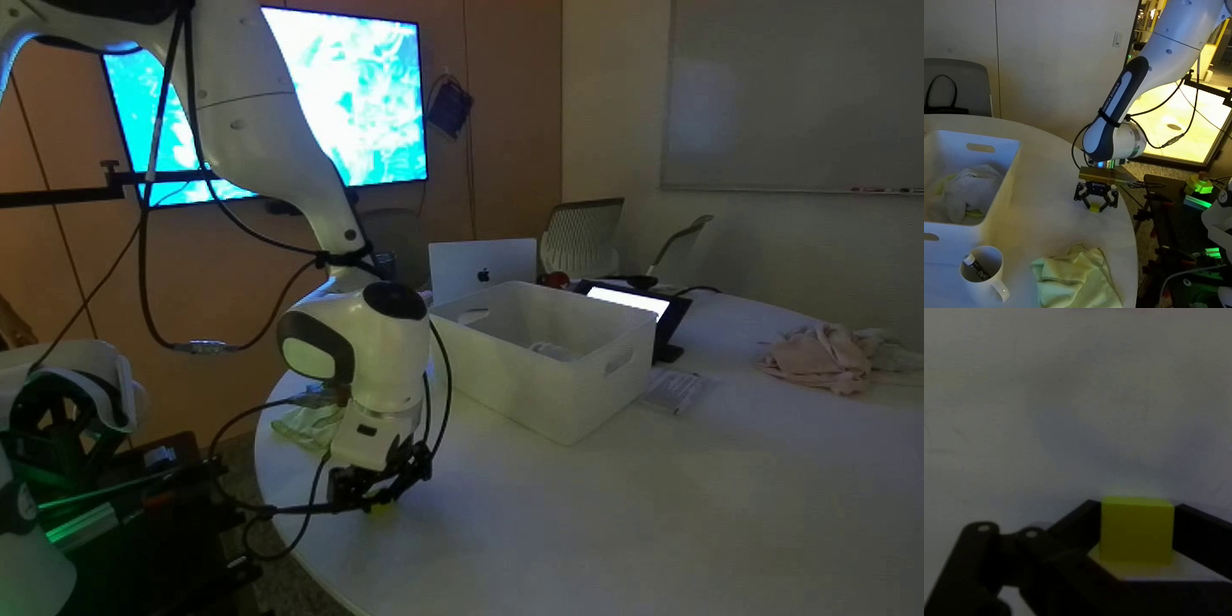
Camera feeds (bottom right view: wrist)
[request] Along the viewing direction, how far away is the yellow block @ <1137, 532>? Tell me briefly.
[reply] Estimated at 5.7 inches.
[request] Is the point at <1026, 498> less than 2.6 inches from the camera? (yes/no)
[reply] no
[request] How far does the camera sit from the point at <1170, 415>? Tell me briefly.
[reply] It's about 6.0 inches away.
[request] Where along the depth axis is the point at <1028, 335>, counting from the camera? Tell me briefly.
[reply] Roughly 6.0 inches from the viewpoint.
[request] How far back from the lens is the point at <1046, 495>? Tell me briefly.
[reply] Roughly 6.2 inches from the viewpoint.
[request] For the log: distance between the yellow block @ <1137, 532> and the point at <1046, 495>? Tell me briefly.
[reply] About 1.9 inches apart.
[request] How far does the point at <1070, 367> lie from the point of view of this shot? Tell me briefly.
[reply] I'd estimate 6.0 inches.
